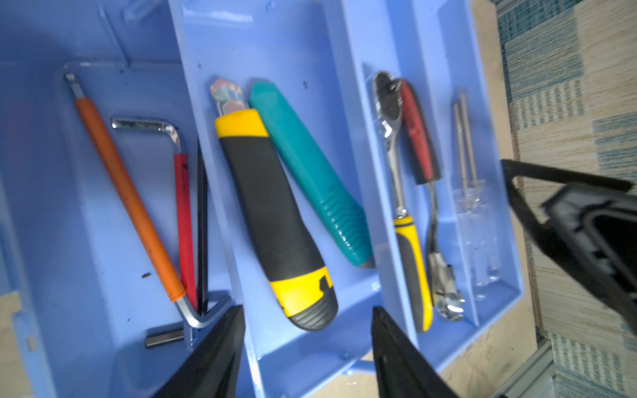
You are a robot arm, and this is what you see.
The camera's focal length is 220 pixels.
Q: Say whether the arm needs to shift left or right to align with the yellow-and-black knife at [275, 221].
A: Left
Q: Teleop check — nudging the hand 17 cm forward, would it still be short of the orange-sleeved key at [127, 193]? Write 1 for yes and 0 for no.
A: 0
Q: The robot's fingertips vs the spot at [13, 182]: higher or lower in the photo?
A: Lower
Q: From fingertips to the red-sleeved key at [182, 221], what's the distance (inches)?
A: 5.9 in
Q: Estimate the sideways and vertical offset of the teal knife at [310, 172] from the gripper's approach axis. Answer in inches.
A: 0.1 in right / 1.3 in up
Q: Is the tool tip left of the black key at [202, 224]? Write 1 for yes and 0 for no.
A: 0
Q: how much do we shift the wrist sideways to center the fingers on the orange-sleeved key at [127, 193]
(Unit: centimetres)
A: 14.1 cm left
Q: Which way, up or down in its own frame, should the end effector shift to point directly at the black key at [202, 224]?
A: Down
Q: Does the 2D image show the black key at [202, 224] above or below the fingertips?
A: Above
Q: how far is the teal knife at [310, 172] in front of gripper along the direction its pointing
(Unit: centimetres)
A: 7.7 cm
